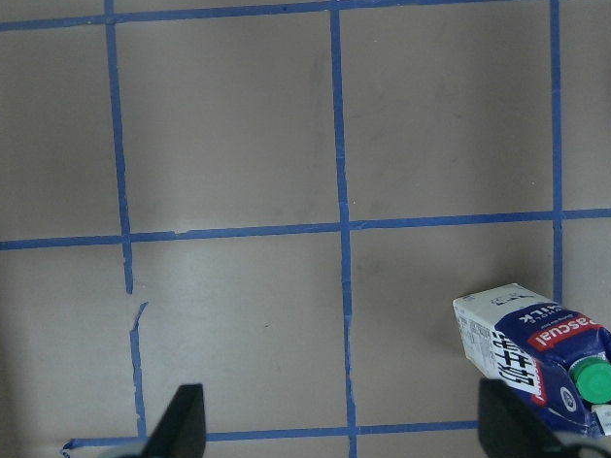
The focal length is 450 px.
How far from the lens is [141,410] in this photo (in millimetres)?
525

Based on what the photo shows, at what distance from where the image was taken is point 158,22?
1.589ft

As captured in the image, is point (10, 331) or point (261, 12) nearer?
point (261, 12)

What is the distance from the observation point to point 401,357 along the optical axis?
0.518m

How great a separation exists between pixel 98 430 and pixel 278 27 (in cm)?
50.2

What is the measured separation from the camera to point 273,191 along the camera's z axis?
501 millimetres

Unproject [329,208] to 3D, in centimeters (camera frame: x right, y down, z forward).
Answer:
(2.7, -2.3, 50.2)

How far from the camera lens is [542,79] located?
0.489 m

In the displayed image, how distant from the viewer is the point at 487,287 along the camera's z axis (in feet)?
1.674

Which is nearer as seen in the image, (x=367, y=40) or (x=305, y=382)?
(x=367, y=40)

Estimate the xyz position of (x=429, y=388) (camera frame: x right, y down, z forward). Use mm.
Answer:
(143, 184, 521)

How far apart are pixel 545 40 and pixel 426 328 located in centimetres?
34.0

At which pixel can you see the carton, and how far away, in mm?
[522,342], 363 mm

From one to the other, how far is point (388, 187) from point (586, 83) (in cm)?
24.2

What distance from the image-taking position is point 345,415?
524mm

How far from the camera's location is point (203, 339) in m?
0.517

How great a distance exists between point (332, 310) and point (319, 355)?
5.4 centimetres
